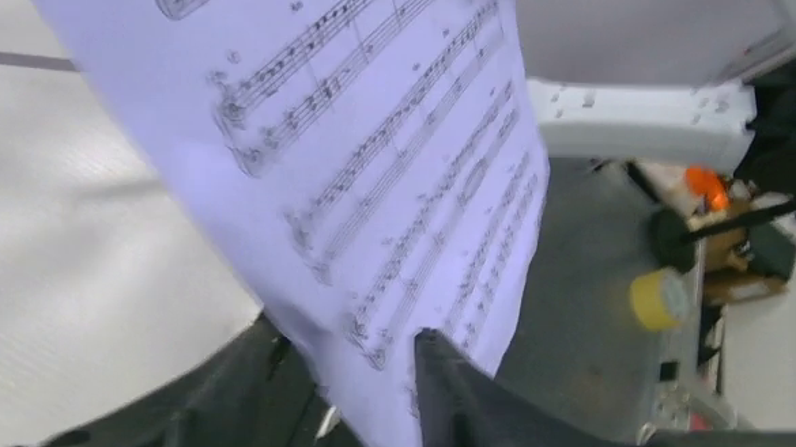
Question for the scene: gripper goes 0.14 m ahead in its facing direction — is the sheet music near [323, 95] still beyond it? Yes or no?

no

